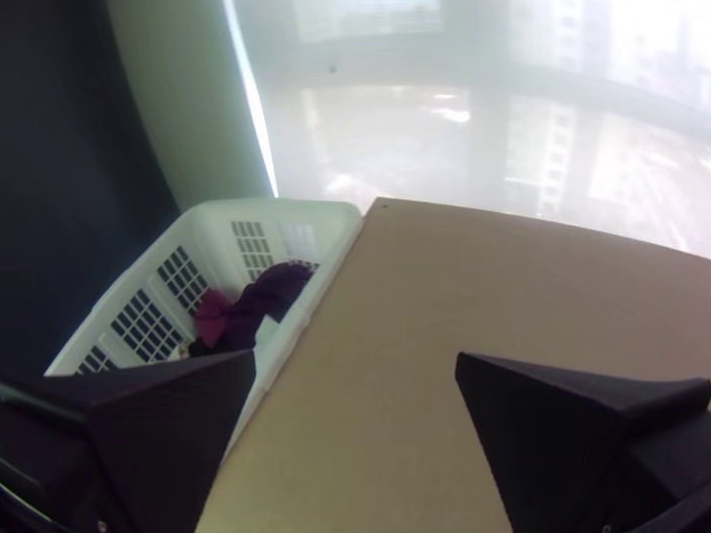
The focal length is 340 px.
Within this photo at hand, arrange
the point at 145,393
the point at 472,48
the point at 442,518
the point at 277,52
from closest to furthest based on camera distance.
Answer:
the point at 145,393 < the point at 442,518 < the point at 472,48 < the point at 277,52

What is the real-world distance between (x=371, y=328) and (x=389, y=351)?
3.7cm

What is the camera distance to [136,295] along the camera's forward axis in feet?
1.826

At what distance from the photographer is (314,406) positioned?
1.023 feet

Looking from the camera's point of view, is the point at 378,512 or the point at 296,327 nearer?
the point at 378,512

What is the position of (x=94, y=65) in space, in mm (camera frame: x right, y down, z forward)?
(-874, -684, 751)

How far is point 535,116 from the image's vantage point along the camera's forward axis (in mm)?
560

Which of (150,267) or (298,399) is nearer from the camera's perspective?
(298,399)

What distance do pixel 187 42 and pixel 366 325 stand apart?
901 mm

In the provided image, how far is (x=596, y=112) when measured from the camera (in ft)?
1.620

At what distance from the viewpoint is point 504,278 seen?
1.307 feet

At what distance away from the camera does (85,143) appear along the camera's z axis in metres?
0.825

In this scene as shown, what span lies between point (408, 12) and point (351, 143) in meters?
0.339

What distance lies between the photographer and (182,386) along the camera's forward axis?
0.065 meters

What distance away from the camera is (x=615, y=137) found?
0.506 meters

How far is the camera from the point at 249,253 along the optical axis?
69.6 cm

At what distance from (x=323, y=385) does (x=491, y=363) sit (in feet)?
0.885

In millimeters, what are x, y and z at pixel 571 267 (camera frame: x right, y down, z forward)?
(287, 0, 393)

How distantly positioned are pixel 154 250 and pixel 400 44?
627 mm

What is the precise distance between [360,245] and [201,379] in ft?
1.378

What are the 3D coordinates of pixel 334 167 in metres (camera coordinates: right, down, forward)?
(-0.052, -0.247, 0.836)

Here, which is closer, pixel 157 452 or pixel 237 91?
pixel 157 452

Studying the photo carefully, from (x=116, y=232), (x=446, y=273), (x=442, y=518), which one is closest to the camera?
(x=442, y=518)
